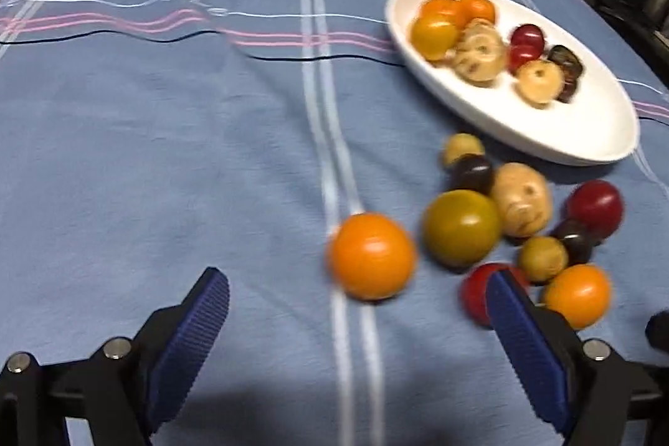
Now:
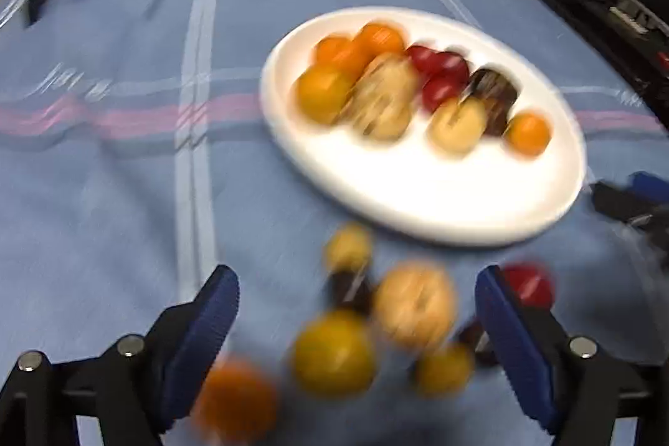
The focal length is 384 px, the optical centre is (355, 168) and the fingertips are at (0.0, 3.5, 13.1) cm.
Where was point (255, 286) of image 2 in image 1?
[383, 170]
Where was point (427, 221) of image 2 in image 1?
[525, 138]
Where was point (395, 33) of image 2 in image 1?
[489, 5]
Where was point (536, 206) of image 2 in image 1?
[604, 147]
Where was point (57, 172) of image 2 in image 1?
[184, 62]
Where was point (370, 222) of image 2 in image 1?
[480, 132]
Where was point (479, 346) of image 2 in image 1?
[568, 241]
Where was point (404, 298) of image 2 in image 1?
[516, 184]
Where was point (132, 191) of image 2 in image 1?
[265, 85]
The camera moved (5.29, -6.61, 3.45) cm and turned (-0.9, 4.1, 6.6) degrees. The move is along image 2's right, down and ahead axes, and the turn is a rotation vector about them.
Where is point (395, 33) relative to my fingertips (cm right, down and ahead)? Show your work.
In image 1: (489, 5)
Lens distortion: too large to triangulate
Depth by eye: about 30.8 cm
Right of the camera: about 3.4 cm
Down from the camera: about -11.3 cm
Offset = (right, down, depth) - fingertips = (3.4, -11.3, 30.8) - (0.0, 3.5, 13.1) = (3.4, -14.8, 17.7) cm
Between the fingers? no
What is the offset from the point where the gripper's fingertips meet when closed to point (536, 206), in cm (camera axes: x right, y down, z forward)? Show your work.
In image 1: (604, 147)
Lens distortion: too large to triangulate
Depth by eye: about 24.5 cm
Right of the camera: about 12.6 cm
Down from the camera: about 2.6 cm
Offset = (right, down, depth) - fingertips = (12.6, 2.6, 24.5) - (0.0, 3.5, 13.1) = (12.6, -0.9, 11.4) cm
Between the fingers? no
